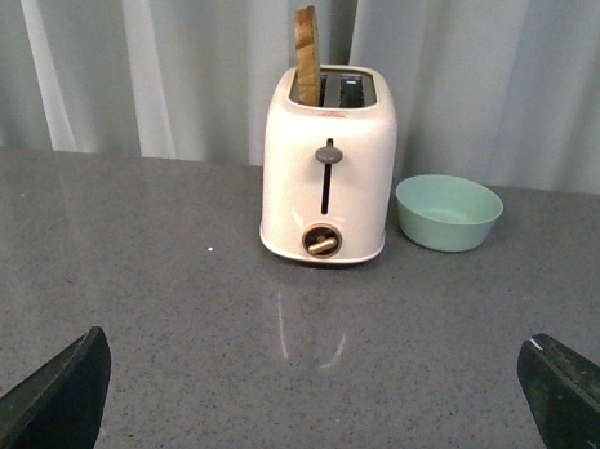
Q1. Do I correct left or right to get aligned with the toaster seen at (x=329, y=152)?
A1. Right

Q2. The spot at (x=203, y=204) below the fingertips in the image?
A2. No

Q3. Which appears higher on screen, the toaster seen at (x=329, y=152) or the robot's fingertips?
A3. The toaster seen at (x=329, y=152)

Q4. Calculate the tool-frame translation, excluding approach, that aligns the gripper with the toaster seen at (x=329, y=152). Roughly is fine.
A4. Right: 5cm, then down: 9cm

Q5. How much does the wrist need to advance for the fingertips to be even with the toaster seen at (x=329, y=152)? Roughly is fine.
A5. 35cm

